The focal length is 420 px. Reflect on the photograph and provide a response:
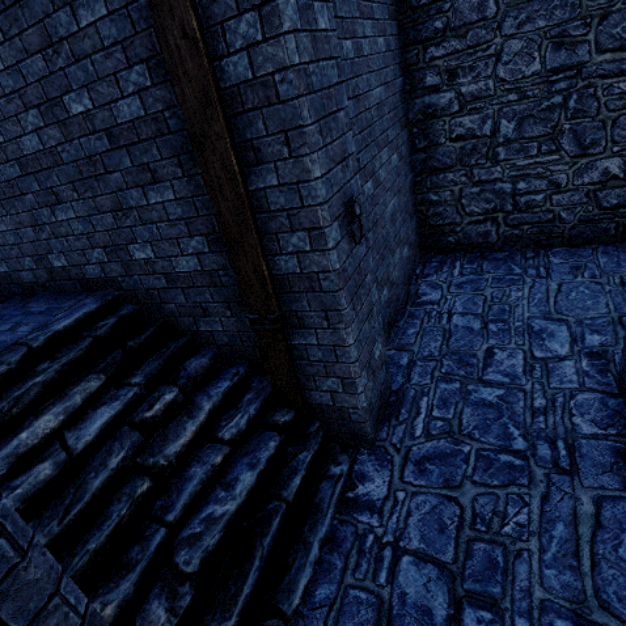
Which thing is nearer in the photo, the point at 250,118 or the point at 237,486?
the point at 250,118

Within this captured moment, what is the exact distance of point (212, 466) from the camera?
12.1 feet

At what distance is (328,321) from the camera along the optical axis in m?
3.80

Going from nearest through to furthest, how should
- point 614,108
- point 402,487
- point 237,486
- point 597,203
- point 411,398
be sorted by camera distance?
1. point 237,486
2. point 402,487
3. point 411,398
4. point 614,108
5. point 597,203

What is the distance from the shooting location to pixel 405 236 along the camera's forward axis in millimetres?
7175

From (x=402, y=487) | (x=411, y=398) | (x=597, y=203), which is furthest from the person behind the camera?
(x=597, y=203)

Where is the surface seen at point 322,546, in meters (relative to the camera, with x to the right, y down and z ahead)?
(0.07, 2.01, 3.57)

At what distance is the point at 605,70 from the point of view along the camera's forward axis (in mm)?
6343

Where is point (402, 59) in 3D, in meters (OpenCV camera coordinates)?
(1.38, -4.03, 6.97)

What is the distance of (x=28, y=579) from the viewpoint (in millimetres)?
1151

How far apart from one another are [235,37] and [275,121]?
0.58m

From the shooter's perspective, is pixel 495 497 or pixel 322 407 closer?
pixel 495 497

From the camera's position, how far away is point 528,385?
487 cm

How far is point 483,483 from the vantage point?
12.7 feet

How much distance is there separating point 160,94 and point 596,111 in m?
6.30

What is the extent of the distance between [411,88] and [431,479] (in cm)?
616

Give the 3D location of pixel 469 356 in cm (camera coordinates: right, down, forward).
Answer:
(194, 56, 551)

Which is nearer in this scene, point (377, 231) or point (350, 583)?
point (350, 583)

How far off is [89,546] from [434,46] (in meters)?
7.84

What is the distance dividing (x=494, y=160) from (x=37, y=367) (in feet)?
24.0

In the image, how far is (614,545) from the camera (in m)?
3.26

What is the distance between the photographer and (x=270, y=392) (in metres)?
4.65

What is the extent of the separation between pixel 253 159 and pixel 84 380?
268 centimetres
